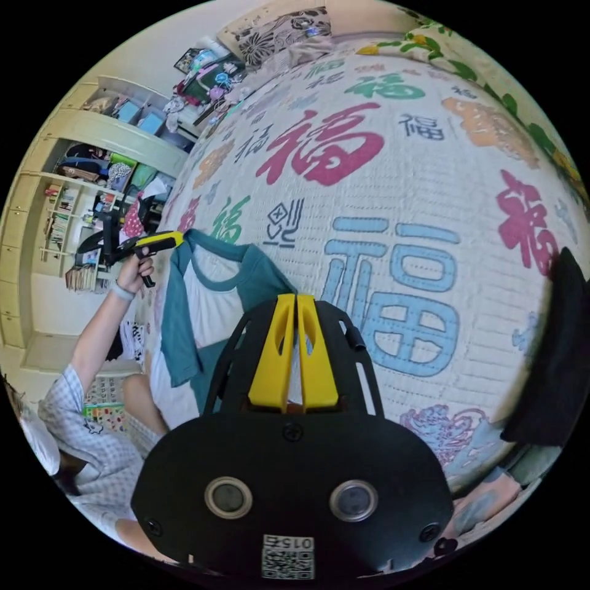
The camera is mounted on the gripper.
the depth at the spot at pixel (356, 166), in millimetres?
147 millimetres

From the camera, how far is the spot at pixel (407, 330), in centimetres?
11.7 centimetres

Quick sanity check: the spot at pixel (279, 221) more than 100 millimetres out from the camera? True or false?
true

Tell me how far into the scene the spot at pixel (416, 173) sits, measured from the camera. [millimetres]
116 millimetres

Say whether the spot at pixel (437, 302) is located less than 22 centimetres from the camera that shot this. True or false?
true

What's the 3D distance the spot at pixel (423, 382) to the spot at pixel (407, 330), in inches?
1.8 inches

